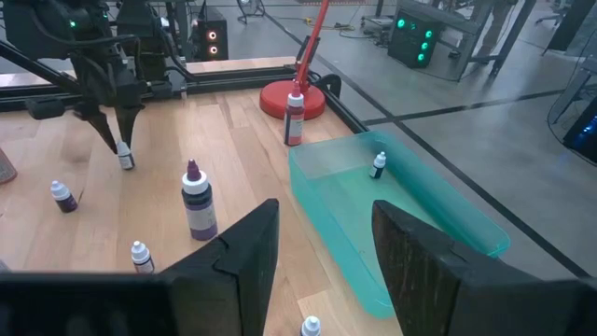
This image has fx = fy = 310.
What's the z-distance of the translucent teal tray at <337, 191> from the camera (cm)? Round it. 49
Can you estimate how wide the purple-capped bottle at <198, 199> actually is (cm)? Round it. 3
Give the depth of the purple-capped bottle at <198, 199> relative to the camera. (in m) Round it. 0.35
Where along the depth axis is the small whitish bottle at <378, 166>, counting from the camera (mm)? 502
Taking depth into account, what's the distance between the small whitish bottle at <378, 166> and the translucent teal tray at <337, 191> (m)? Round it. 0.08
